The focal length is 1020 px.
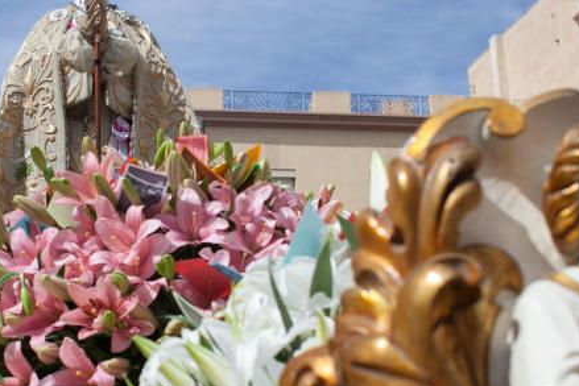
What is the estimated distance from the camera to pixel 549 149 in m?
1.06

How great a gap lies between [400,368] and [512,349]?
0.11 meters

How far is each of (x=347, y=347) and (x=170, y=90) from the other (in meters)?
3.15

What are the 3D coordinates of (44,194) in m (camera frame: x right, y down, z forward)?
(-0.66, 0.00, 2.71)

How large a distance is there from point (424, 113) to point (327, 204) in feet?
75.6

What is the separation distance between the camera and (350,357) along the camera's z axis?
0.89 meters

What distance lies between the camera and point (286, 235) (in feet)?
7.87

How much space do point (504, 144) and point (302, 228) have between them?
514 millimetres

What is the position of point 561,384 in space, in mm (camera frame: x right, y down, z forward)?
(223, 159, 869)

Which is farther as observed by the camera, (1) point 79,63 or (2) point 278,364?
(1) point 79,63

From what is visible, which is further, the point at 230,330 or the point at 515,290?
the point at 230,330

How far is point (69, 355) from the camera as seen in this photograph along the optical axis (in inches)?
78.1

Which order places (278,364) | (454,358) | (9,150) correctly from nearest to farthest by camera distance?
(454,358), (278,364), (9,150)

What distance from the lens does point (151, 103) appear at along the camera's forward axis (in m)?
3.91

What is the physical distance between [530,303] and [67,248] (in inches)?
55.7

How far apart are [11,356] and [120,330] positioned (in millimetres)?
246

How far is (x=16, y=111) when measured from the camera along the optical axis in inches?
148

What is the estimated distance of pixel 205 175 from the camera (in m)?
2.56

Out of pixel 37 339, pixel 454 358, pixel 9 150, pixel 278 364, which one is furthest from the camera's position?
pixel 9 150

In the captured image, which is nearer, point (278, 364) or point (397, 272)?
point (397, 272)

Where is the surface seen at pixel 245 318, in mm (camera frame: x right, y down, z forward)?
(-59, 169, 1378)

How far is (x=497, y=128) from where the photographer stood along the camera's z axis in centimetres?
102

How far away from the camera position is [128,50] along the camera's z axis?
3.91m
